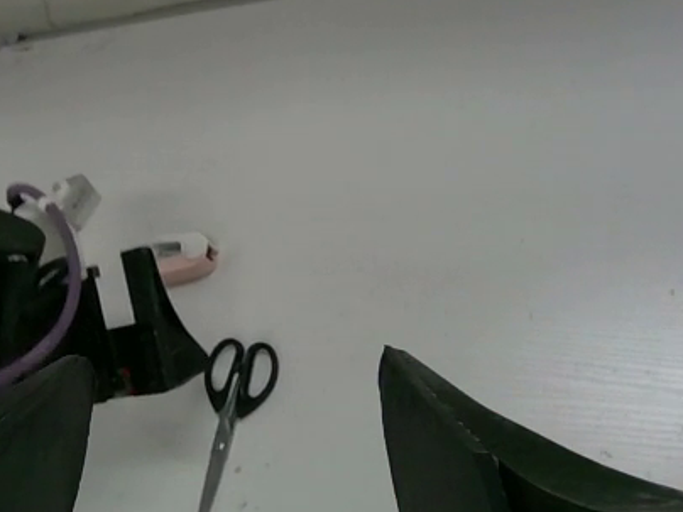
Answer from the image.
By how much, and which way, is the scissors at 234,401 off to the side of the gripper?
From here, 1.3cm to the left.

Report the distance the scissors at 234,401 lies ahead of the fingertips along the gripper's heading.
The scissors at 234,401 is 18.5cm ahead.

